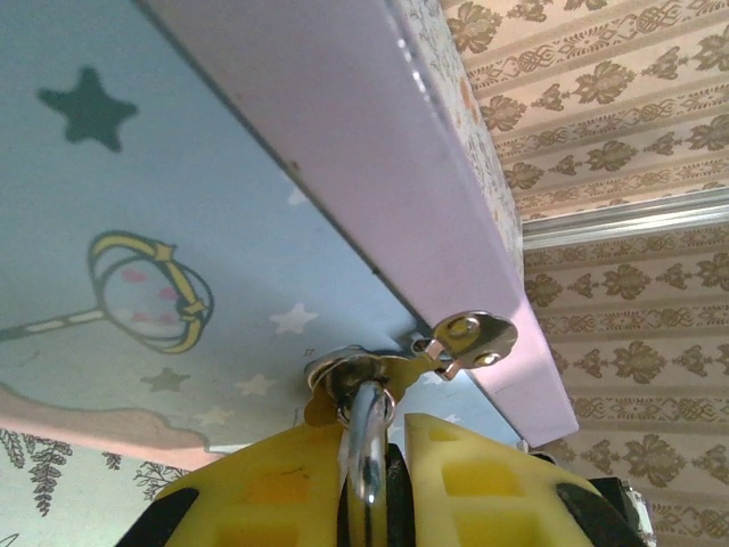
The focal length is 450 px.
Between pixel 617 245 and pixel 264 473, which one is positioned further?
pixel 617 245

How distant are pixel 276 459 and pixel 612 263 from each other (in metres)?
0.826

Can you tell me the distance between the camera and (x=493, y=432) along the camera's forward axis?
0.145m

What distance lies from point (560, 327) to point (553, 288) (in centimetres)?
7.7

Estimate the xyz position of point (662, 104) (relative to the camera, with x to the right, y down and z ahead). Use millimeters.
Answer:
(401, -232, 598)

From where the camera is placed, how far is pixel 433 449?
75 mm

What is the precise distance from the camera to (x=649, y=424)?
62.6cm

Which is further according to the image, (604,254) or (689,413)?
(604,254)

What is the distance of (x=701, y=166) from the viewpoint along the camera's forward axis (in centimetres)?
68.1

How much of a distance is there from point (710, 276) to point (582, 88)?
36.4 centimetres

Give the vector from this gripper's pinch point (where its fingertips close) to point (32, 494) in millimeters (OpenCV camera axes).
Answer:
(-86, 21, 17)

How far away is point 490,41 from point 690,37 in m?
0.230

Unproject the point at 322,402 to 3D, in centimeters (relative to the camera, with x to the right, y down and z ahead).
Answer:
(-0.9, 2.4, 8.4)

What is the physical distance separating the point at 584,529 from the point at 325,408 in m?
0.047

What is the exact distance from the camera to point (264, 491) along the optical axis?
6.4 centimetres

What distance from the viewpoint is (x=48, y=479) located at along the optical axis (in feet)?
0.374

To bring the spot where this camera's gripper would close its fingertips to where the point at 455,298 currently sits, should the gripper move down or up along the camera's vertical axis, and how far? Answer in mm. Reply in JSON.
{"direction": "up", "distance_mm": 30}

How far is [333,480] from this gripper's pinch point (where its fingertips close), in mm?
28

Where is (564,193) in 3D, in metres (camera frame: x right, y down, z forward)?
(0.343, -0.142, 0.773)

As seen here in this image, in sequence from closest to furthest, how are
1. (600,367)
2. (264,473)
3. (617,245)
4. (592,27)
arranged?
(264,473) < (592,27) < (600,367) < (617,245)

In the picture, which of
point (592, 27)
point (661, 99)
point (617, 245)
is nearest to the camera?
point (592, 27)

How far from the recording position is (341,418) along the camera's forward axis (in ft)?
0.277

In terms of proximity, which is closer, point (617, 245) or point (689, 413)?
point (689, 413)

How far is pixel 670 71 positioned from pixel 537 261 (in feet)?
1.226

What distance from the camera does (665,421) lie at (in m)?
0.619

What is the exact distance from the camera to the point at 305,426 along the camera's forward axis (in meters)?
0.085

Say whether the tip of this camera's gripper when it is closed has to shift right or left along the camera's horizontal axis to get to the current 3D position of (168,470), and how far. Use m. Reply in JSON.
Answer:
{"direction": "left", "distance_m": 0.067}
